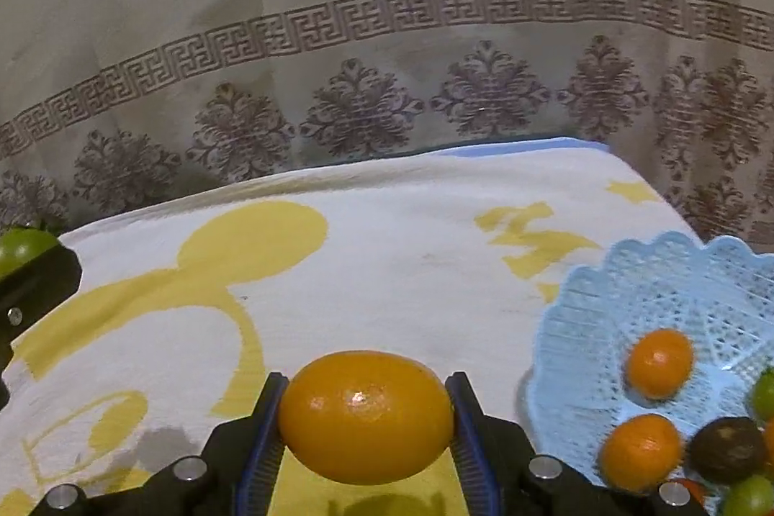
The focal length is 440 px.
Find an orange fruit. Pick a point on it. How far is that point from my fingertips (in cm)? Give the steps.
Where the fingertips would meet: at (368, 396), depth ≈ 12.9 cm
Orange fruit: at (366, 414), depth ≈ 9.6 cm
Ahead = object depth − fingertip depth = 9.6 − 12.9 = -3.3 cm
Right of the fingertips ≈ -0.1 cm
Down from the fingertips ≈ -0.5 cm
Total distance = √(ahead² + right² + down²) = √((-3.3)² + (-0.1)² + (-0.5)²) = 3.3 cm
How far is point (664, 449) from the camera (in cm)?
14.7
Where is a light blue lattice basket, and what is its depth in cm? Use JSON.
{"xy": [722, 278], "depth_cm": 20.8}
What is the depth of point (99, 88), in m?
0.455
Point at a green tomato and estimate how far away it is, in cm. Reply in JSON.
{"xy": [18, 247], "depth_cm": 12.4}
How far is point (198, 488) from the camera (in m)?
0.069
